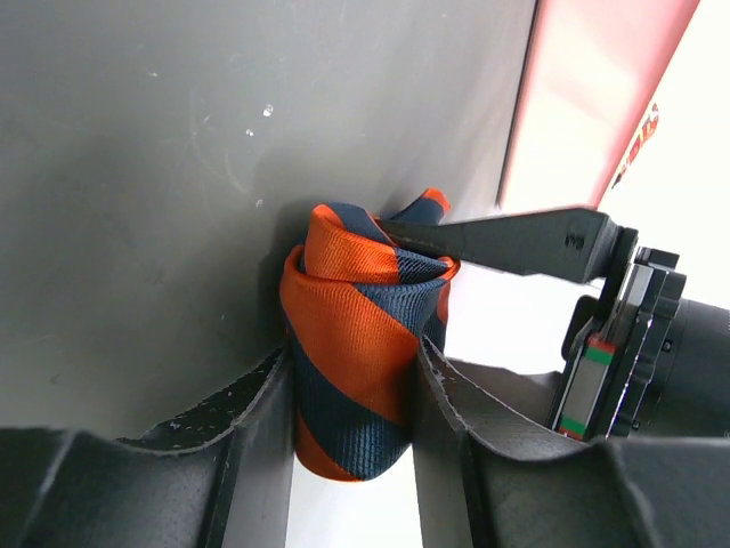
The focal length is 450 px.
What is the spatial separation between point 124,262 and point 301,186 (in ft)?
0.177

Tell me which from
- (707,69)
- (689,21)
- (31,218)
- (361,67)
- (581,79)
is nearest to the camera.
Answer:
(31,218)

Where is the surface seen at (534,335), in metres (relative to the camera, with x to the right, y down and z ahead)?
(0.299, 0.093, 0.787)

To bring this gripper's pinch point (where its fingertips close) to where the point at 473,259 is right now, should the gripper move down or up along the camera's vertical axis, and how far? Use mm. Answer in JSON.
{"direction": "up", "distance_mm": 27}

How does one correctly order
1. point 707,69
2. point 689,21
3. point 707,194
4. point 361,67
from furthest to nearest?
point 707,194
point 707,69
point 689,21
point 361,67

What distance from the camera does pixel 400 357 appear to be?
118mm

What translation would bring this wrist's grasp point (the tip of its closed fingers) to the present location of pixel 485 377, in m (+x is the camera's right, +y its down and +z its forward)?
(0.053, 0.019, 0.033)

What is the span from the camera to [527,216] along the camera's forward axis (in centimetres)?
13.6

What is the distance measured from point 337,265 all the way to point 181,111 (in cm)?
4.9

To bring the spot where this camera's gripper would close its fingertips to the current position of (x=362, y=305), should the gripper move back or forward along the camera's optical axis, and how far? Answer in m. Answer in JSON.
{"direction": "back", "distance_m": 0.039}

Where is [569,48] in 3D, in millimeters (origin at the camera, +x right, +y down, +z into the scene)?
(131, -148, 282)

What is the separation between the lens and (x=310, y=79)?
10.7 cm

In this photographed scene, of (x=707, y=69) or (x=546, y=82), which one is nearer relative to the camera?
(x=546, y=82)

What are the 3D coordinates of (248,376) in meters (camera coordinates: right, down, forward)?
(-0.026, 0.021, 0.101)

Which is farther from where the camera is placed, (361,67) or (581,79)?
(581,79)

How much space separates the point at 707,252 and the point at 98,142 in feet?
2.546

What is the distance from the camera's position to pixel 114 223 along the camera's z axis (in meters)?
0.075

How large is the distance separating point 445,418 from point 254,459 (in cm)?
3.3

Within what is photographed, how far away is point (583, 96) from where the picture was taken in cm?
29.8

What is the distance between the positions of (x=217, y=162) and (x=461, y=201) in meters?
0.226

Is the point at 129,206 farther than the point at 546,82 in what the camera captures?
No

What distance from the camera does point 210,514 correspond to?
0.198 feet

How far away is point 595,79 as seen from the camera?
28.5 centimetres

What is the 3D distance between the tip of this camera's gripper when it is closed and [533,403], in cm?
7.8

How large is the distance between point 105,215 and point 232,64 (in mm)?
36

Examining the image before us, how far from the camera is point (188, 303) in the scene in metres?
0.099

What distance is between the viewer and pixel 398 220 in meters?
0.167
